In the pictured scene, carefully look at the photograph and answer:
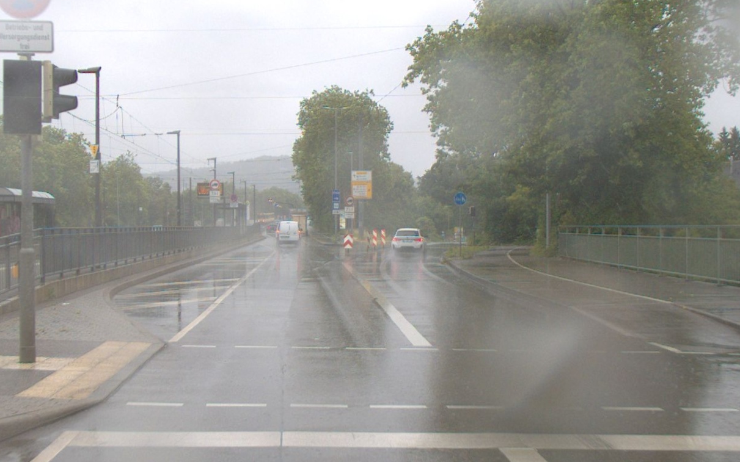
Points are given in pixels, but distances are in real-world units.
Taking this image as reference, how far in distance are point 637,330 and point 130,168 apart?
8.34m

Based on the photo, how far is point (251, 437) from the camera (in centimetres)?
710

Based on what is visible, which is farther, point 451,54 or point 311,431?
point 451,54

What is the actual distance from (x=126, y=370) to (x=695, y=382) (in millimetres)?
5769

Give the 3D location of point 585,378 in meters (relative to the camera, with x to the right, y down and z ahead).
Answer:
(2.17, 1.42, 10.07)

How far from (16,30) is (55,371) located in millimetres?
3396

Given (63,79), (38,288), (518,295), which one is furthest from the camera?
(518,295)

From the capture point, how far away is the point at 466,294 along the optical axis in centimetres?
4753

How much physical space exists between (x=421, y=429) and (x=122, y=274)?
1845cm

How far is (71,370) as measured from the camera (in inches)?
385

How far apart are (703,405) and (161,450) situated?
489 cm

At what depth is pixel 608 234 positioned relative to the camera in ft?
126

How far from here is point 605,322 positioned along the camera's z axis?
16.2 metres

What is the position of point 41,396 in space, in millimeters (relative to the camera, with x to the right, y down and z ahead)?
(-2809, 1353, 8345)

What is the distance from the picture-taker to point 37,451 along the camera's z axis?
6668 mm

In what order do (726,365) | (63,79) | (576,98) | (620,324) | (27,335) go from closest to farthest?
1. (63,79)
2. (726,365)
3. (27,335)
4. (620,324)
5. (576,98)

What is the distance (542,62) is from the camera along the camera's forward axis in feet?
123

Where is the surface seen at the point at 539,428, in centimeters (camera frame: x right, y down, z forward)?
(131, 145, 768)

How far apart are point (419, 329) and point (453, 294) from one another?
32861mm

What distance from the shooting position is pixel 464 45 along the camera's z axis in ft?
130

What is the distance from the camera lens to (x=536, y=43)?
1510 inches

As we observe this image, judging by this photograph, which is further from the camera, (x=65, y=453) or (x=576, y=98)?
(x=576, y=98)
